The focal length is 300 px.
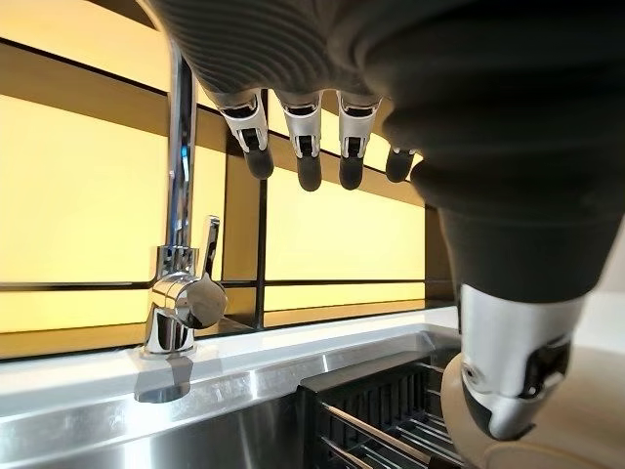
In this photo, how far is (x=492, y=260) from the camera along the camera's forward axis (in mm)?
85

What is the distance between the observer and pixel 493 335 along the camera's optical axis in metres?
0.100

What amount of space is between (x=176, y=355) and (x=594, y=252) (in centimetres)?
34.9

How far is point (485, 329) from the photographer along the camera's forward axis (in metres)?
0.101

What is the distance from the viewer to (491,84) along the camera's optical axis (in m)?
0.052

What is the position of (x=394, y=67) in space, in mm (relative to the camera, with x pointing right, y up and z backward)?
(14, 34, -57)

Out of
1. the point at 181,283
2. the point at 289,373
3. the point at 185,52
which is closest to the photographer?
the point at 185,52

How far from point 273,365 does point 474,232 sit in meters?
0.365

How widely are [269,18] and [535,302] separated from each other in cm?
9.8

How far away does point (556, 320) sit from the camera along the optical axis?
0.091 metres

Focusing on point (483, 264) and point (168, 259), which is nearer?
point (483, 264)

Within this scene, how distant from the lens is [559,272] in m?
0.081

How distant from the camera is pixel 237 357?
36.3cm

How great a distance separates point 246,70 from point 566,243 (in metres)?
0.091

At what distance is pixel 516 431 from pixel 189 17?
7.19 inches

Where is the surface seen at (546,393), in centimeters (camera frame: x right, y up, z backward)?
(8.7, -5.4, -11.8)

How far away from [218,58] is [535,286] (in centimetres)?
10.2

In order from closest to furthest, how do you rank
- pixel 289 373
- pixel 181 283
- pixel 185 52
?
pixel 185 52 < pixel 181 283 < pixel 289 373

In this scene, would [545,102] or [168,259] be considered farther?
[168,259]

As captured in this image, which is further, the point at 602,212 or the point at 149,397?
the point at 149,397

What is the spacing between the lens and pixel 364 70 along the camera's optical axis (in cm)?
6.3

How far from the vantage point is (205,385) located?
0.347m

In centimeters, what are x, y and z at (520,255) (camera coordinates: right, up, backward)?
(5.3, -0.1, -8.1)
